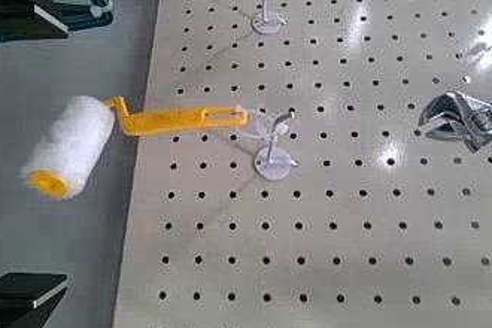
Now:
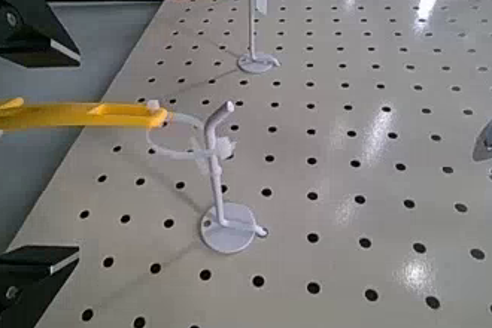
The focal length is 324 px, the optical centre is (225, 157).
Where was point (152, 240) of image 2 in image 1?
[226, 178]
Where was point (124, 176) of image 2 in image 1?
[191, 136]
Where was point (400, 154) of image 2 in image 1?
[380, 98]
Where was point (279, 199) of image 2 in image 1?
[302, 139]
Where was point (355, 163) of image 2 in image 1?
[350, 107]
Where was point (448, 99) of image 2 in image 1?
[416, 46]
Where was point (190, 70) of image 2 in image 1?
[213, 36]
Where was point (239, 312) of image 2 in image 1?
[289, 212]
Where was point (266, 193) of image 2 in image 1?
[293, 136]
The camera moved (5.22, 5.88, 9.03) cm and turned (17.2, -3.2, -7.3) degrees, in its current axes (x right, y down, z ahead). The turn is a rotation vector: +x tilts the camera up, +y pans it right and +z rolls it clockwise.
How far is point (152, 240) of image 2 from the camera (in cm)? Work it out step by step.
In image 1: (226, 178)
Lens distortion: small
Without the rotation = (226, 178) rotated by (-17.2, 3.2, 7.3) degrees = (236, 282)
Disparity in x = 236 - 152 = 84 px
Pixels from centre = 236 - 225 = 11 px
Depth = (focal length · move right - pixels from centre · move ahead) / disparity = (324 · 5.22 - 11 · 9.03) / 84 = (1691.28 - 99.33) / 84 = 1591.95 / 84 = 19.0 cm
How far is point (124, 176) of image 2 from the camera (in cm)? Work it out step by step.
In image 1: (191, 136)
Lens distortion: small
Without the rotation = (191, 136) rotated by (-17.2, 3.2, 7.3) degrees = (205, 231)
Disparity in x = 205 - 124 = 81 px
Pixels from centre = 205 - 225 = -20 px
Depth = (focal length · move right - pixels from centre · move ahead) / disparity = (324 · 5.22 - (-20) · 9.03) / 81 = (1691.28 - (-180.6)) / 81 = 1871.88 / 81 = 23.1 cm
